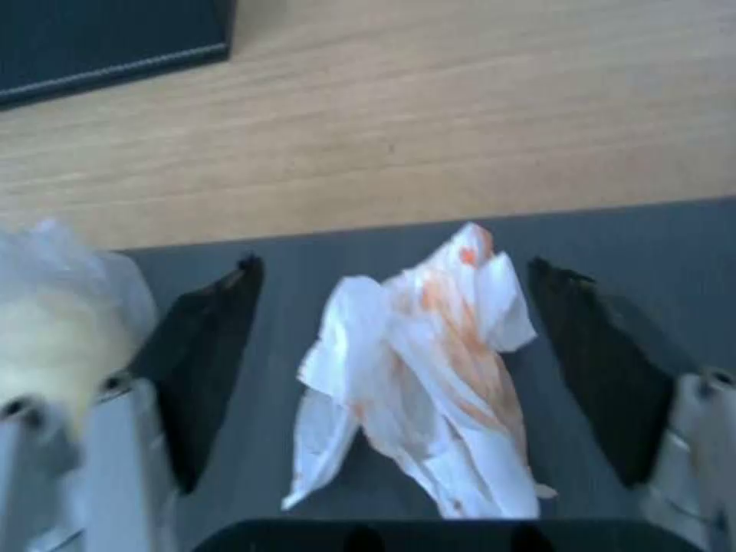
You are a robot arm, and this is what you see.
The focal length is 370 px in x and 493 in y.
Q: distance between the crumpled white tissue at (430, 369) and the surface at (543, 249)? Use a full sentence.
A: The crumpled white tissue at (430, 369) and the surface at (543, 249) are 8.7 cm apart.
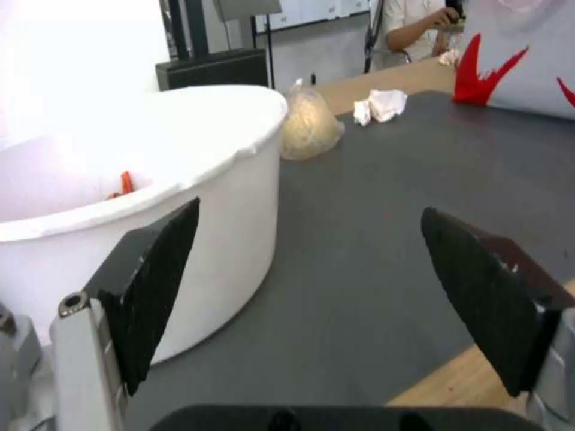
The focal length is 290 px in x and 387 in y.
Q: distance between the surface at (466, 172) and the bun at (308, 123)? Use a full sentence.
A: The surface at (466, 172) and the bun at (308, 123) are 18.6 cm apart.
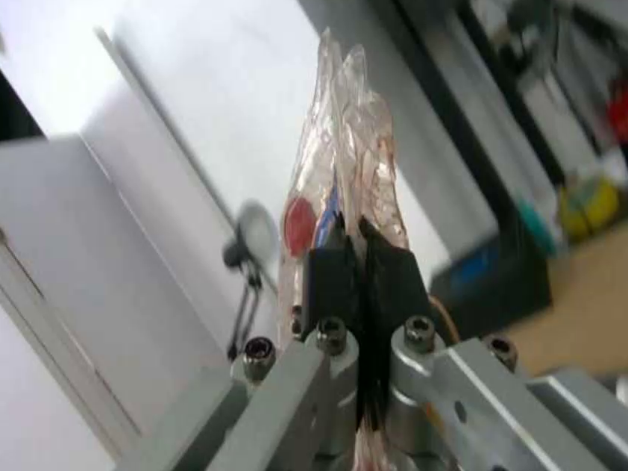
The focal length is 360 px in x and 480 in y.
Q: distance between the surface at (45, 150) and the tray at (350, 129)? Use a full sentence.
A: The surface at (45, 150) and the tray at (350, 129) are 140.0 cm apart.
